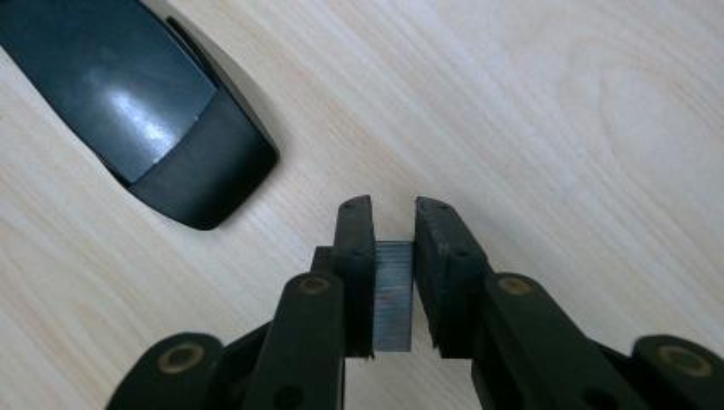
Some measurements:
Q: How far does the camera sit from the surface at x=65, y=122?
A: Looks like 0.121m.
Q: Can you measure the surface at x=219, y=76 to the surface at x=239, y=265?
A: The distance is about 0.066m.
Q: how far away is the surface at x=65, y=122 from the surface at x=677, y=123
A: Around 0.202m.
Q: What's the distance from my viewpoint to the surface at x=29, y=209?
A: 0.141m from the camera.
